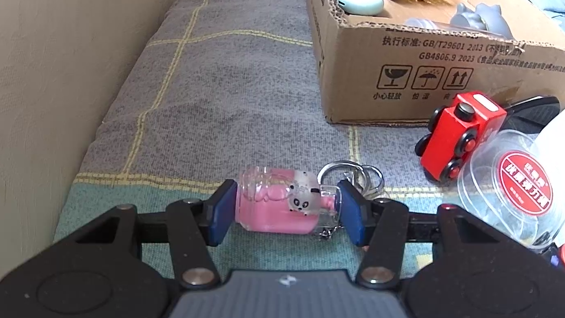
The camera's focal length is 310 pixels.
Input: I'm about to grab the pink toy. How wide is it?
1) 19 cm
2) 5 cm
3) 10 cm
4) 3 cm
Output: 4) 3 cm
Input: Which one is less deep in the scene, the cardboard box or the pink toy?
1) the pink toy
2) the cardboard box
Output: 1) the pink toy
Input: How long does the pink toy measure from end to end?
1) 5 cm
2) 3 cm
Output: 1) 5 cm
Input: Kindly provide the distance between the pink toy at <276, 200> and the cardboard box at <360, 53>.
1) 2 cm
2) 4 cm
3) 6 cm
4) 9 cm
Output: 4) 9 cm
